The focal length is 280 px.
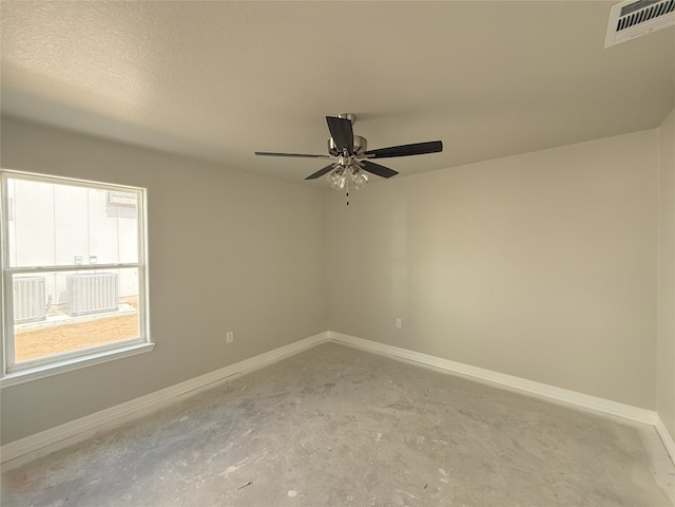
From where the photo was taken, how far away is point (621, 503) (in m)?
1.65

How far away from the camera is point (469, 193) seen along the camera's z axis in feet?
10.8

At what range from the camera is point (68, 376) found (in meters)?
2.28

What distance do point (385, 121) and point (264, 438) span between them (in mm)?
2606

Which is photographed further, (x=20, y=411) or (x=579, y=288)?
(x=579, y=288)

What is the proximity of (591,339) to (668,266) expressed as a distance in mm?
855

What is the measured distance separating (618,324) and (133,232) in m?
4.53

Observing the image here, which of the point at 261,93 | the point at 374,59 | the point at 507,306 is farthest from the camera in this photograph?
the point at 507,306

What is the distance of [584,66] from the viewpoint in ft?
4.94

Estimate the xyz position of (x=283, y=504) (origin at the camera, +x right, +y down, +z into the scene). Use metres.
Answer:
(-0.31, 1.45, 1.65)

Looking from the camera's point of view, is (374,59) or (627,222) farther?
(627,222)

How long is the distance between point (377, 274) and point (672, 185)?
9.43 ft

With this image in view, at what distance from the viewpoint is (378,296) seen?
4.10 m

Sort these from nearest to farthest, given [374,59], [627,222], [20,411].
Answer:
[374,59], [20,411], [627,222]

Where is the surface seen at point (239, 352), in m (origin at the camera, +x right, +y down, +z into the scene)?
(-1.20, 1.21, 3.50)

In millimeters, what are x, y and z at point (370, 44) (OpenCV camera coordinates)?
(155, -973, 1326)

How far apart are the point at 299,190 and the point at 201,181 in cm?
141

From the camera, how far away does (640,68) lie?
5.04ft

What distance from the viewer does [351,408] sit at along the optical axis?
265 centimetres

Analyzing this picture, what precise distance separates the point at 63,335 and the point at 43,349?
5.6 inches

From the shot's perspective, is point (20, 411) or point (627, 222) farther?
point (627, 222)

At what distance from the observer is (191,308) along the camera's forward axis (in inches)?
120

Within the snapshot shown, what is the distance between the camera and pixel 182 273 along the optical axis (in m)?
2.99
